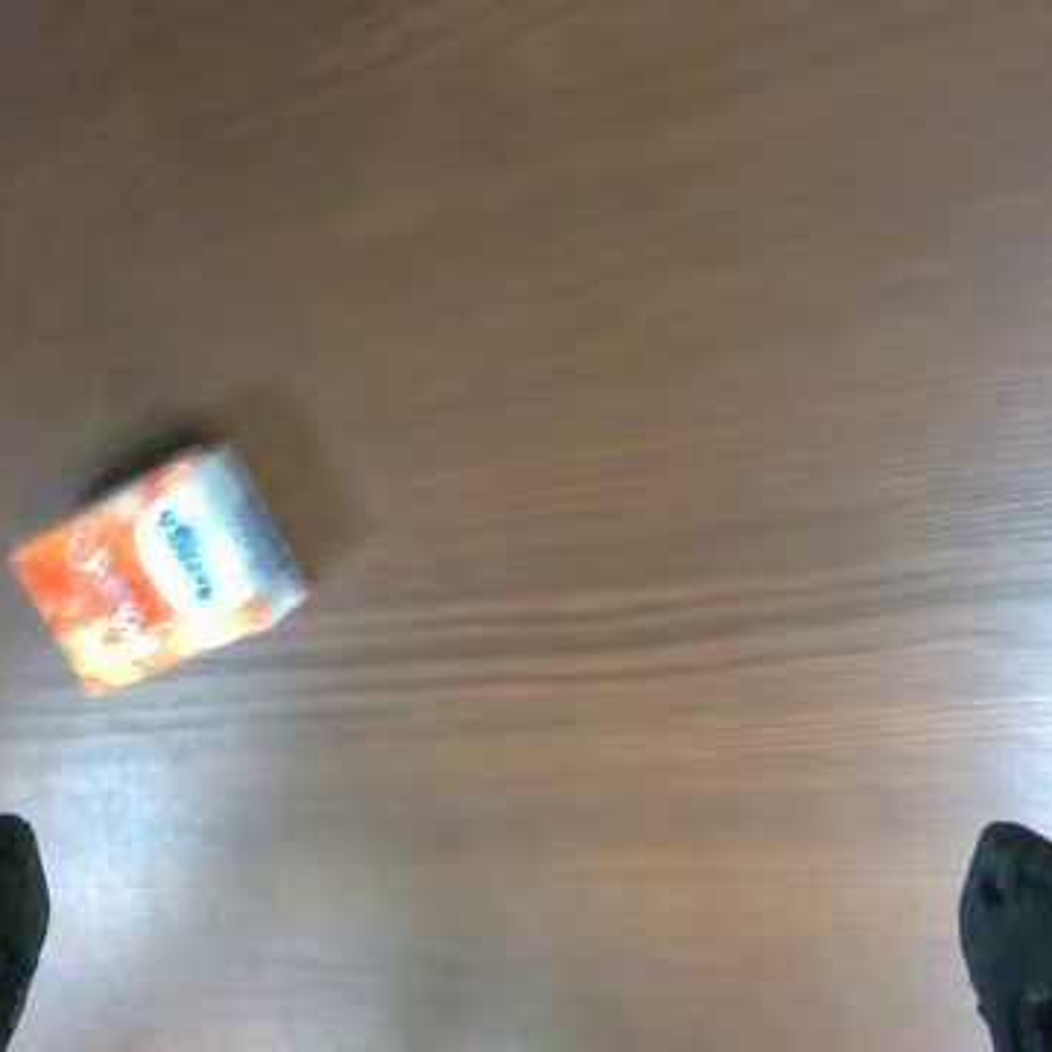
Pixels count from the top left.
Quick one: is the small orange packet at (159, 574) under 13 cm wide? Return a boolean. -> true
